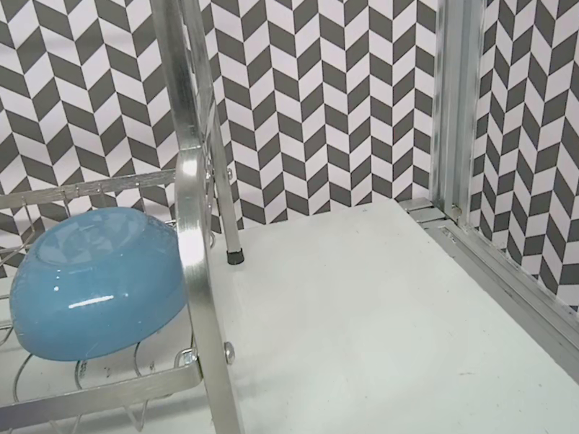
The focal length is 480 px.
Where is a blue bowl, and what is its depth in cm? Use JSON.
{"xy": [99, 293], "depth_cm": 26.6}
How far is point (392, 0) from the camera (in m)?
0.47
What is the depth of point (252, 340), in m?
0.35
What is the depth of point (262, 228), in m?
0.50
